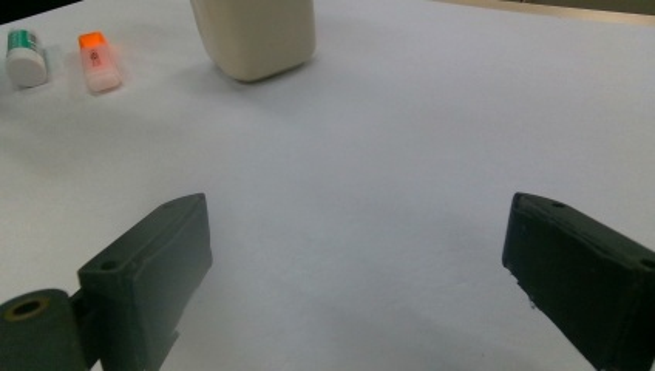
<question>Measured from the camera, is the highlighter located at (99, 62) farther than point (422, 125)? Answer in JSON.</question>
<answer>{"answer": true}</answer>
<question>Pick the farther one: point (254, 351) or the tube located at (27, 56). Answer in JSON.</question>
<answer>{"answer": "tube located at (27, 56)"}</answer>
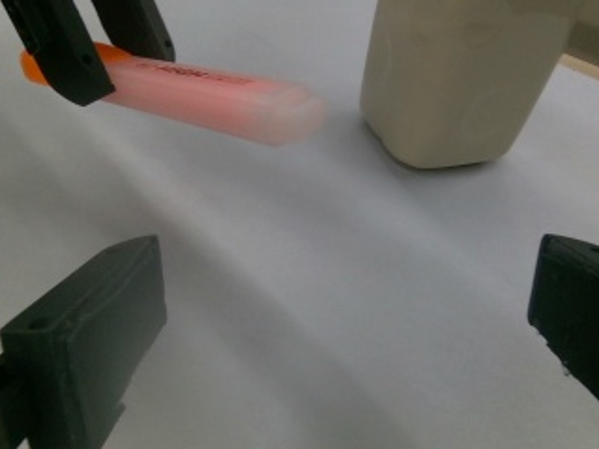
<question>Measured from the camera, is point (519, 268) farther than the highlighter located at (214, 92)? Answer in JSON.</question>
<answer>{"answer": true}</answer>
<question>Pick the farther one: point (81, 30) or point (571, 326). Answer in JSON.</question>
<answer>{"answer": "point (81, 30)"}</answer>
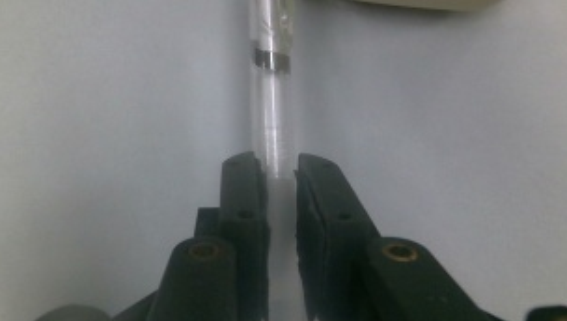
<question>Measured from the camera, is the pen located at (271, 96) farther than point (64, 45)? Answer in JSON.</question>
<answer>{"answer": false}</answer>
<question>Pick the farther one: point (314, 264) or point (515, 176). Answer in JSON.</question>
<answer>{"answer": "point (515, 176)"}</answer>
